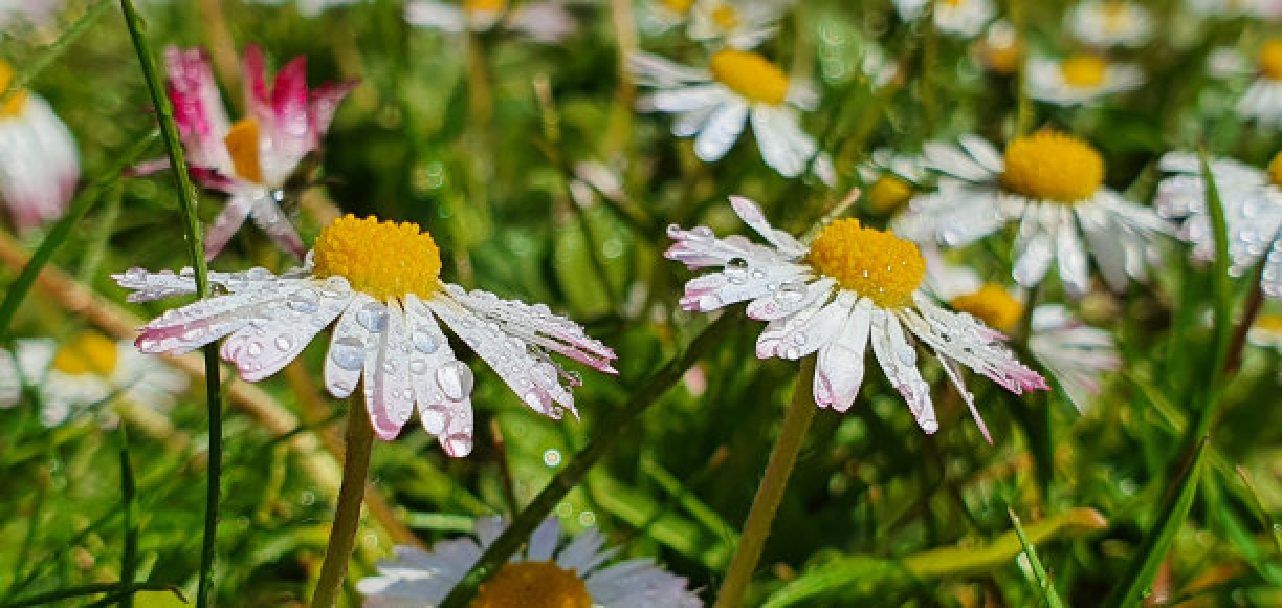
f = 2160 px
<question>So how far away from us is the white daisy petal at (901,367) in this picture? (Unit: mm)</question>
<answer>110 millimetres</answer>
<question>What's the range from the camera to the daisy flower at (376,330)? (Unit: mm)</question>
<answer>103 millimetres</answer>
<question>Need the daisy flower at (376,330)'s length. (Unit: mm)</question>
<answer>24 millimetres</answer>
